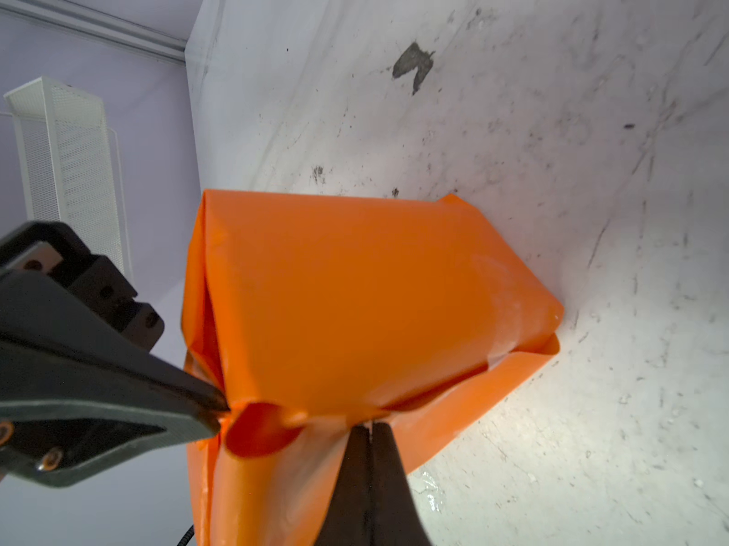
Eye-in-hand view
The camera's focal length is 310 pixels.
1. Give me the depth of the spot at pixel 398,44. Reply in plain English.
In this image, the depth of the spot at pixel 398,44 is roughly 19.3 centimetres.
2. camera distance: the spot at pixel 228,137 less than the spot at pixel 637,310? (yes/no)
No
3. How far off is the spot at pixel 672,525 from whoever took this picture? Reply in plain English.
The camera sees the spot at pixel 672,525 at a depth of 12.1 centimetres.
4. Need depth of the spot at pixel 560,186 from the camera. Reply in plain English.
In this image, the depth of the spot at pixel 560,186 is roughly 13.6 centimetres.
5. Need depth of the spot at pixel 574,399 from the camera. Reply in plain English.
From the viewpoint of this photo, the spot at pixel 574,399 is 14.2 centimetres away.
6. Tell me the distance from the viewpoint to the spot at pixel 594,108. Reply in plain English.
From the viewpoint of this photo, the spot at pixel 594,108 is 12.3 centimetres away.
